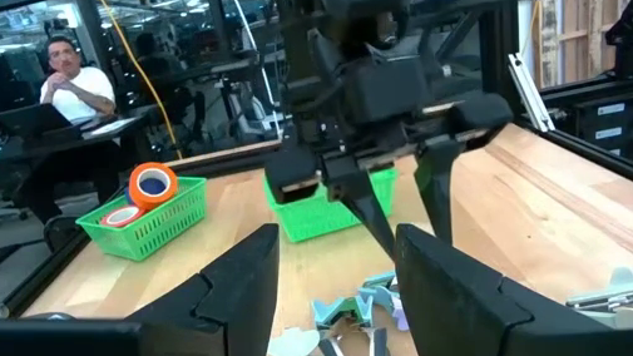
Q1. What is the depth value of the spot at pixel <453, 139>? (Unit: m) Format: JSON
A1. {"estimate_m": 0.318}

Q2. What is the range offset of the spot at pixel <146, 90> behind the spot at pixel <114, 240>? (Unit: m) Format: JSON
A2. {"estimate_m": 2.402}

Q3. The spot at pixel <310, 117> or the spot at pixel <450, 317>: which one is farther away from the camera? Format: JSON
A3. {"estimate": "spot at pixel <310, 117>"}

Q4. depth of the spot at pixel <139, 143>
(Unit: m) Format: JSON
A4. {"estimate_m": 2.361}

